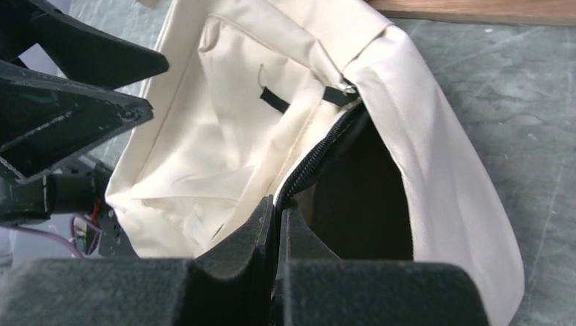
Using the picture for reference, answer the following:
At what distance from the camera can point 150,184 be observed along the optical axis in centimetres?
36.9

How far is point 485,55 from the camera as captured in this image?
0.243 meters

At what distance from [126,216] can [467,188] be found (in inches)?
14.69

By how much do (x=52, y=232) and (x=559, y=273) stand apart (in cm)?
72.7

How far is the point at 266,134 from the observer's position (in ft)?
0.981

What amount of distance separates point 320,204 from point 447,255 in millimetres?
131

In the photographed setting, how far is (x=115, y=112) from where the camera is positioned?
0.189m

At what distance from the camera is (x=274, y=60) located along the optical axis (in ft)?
0.968

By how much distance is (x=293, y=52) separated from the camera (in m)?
0.285

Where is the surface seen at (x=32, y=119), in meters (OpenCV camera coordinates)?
(-0.141, -0.024, 0.176)

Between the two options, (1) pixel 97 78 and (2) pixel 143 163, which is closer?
(1) pixel 97 78

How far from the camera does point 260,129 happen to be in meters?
0.302

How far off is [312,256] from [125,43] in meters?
0.242

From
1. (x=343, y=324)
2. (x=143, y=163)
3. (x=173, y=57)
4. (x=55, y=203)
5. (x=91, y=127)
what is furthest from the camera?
(x=55, y=203)

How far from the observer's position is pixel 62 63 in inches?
9.56

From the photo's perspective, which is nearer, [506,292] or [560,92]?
[506,292]

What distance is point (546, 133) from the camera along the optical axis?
22.1cm

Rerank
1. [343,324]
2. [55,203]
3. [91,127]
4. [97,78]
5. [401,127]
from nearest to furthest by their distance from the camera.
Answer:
[343,324], [401,127], [91,127], [97,78], [55,203]

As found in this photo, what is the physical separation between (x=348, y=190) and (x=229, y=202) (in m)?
0.112

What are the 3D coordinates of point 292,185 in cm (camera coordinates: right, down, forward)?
(0.2, 1.0, 13.9)

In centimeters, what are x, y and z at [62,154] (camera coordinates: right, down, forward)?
(-13.5, -0.5, 19.2)

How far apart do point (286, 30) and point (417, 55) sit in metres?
0.127

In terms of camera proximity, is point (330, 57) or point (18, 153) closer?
point (18, 153)
